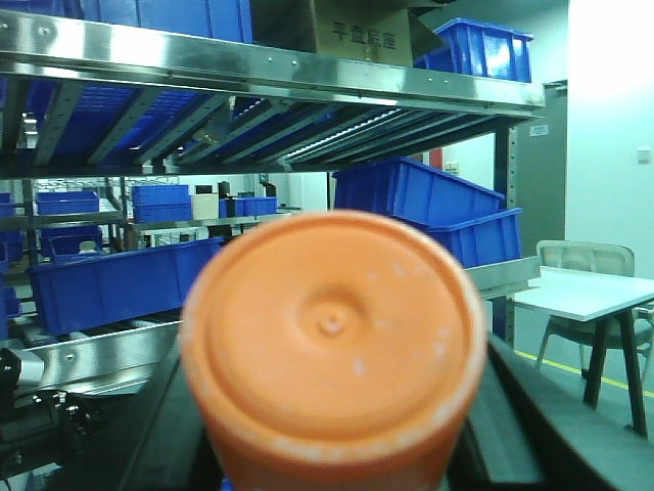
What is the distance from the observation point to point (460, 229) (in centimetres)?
158.1

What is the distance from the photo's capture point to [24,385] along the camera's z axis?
56.2cm

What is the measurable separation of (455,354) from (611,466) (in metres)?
0.023

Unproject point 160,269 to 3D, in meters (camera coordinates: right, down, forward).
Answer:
(-0.418, 0.109, 1.300)

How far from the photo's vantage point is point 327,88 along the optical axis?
1010 millimetres

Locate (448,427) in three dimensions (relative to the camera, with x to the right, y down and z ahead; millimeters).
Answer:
(17, 27, 70)

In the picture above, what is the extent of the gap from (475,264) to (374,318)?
1.621 m

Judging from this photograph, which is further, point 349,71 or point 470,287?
point 349,71

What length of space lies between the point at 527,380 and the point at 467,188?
1.618 m

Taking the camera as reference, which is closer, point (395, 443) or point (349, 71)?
point (395, 443)

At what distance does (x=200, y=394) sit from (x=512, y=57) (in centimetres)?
153.1

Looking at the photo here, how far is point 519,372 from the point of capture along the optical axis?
90 mm

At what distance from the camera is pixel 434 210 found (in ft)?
5.211

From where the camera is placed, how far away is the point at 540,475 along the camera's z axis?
7.5cm

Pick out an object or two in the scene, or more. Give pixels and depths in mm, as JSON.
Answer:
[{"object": "orange capacitor", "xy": [332, 338], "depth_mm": 78}, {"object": "cardboard box", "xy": [360, 29], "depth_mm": 1310}]

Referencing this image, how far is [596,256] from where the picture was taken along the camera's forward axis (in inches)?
119.88

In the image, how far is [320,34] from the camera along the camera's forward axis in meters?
1.240

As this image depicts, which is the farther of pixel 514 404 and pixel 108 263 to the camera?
pixel 108 263
